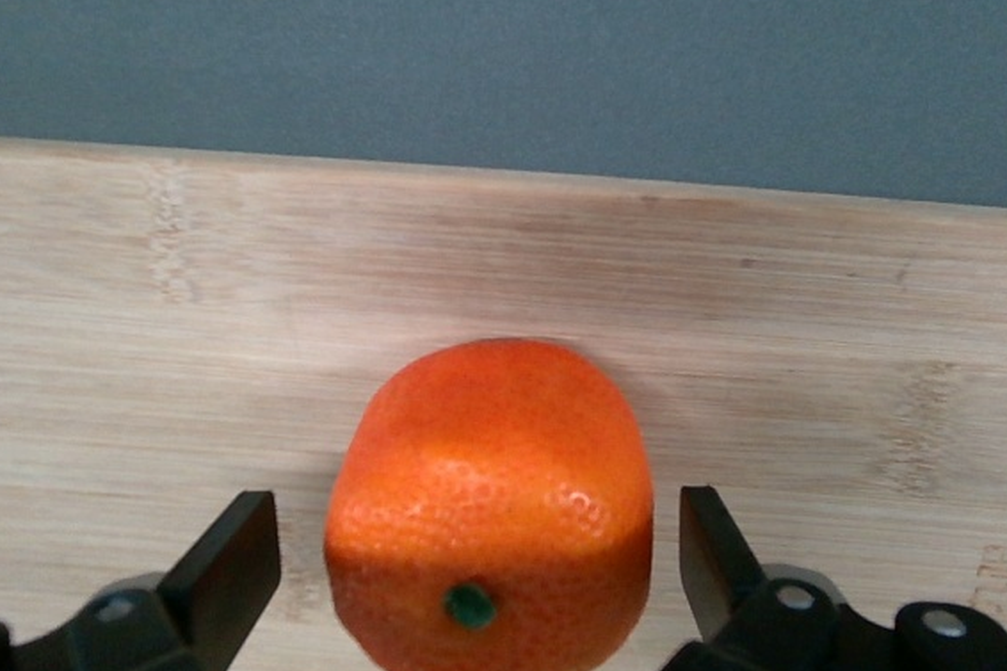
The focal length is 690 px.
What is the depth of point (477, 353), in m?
0.154
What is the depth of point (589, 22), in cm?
15.6
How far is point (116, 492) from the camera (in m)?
0.184
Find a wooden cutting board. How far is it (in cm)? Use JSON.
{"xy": [182, 323], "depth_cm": 16.8}
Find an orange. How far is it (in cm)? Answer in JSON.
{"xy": [490, 518], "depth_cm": 11.9}
